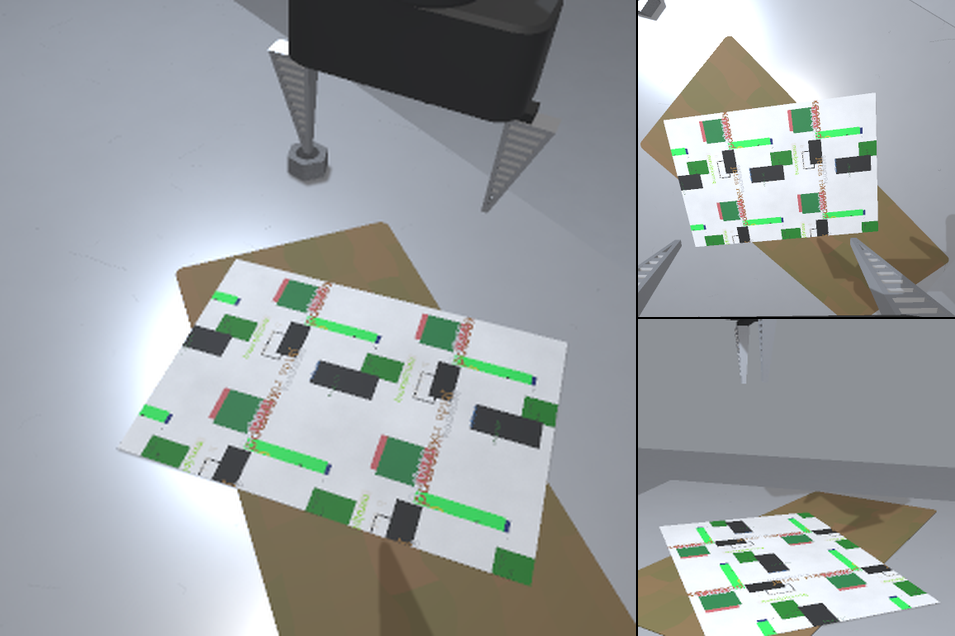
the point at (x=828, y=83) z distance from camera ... 29.6 centimeters.
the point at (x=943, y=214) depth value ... 35.0 centimeters.
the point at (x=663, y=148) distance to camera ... 30.9 centimeters.
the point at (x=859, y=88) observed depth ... 29.9 centimeters.
